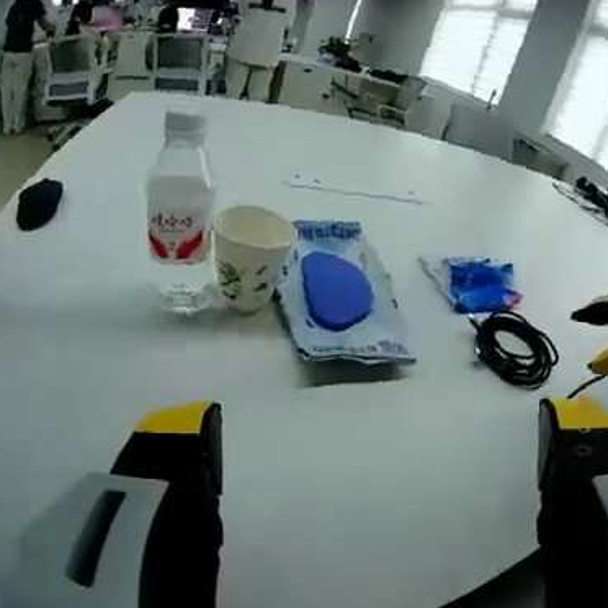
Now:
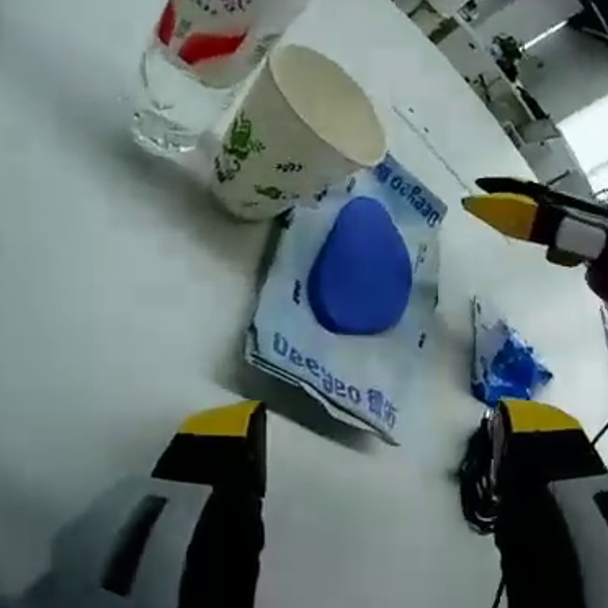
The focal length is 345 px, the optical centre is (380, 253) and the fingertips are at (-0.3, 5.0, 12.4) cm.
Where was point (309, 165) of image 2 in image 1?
[269, 263]
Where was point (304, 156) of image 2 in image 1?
[264, 260]
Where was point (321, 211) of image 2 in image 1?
[291, 278]
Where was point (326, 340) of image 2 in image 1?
[340, 335]
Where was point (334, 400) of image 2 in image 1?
[363, 355]
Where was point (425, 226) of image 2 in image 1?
[354, 242]
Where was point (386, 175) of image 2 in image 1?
[310, 233]
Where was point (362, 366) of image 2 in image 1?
[368, 334]
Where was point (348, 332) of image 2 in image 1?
[350, 324]
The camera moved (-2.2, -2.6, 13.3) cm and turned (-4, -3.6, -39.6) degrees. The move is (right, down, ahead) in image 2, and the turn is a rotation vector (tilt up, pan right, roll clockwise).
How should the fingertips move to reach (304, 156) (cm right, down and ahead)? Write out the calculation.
Same point in image 1: (264, 260)
Lens distortion: small
Corrected for the turn = (264, 260) rotated by (4, 3.6, 39.6) degrees = (315, 170)
Disparity in y = 170 - 156 = 14 px
Pixels from centre = 170 - 253 = -83 px
Depth = (focal length × move down - pixels from centre × move ahead) / disparity = (345 × (-2.6) - (-83) × 13.3) / 14 = (-897 - (-1103.9)) / 14 = 206.9 / 14 = 14.8 cm
Right of the camera ≈ -3.4 cm
Down from the camera ≈ -4.4 cm
From the fingertips = (right, down, depth) - fingertips = (-3.4, -4.4, 14.8) - (-0.3, 5.0, 12.4) = (-3.1, -9.4, 2.4) cm
Would the fingertips close on that exact spot? no
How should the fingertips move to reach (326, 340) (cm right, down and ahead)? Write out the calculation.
Same point in image 1: (340, 335)
Lens distortion: small
Corrected for the turn = (340, 335) rotated by (4, 3.6, 39.6) degrees = (326, 275)
Disparity in y = 275 - 340 = -65 px
Pixels from centre = 275 - 253 = 22 px
Depth = (focal length × move down - pixels from centre × move ahead) / disparity = (345 × (-2.6) - 22 × 13.3) / (-65) = (-897 - 292.6) / (-65) = -1189.6 / (-65) = 18.3 cm
Right of the camera ≈ -3.0 cm
Down from the camera ≈ 4.8 cm
From the fingertips = (right, down, depth) - fingertips = (-3.0, 4.8, 18.3) - (-0.3, 5.0, 12.4) = (-2.7, -0.2, 5.9) cm
Would the fingertips close on that exact spot? no
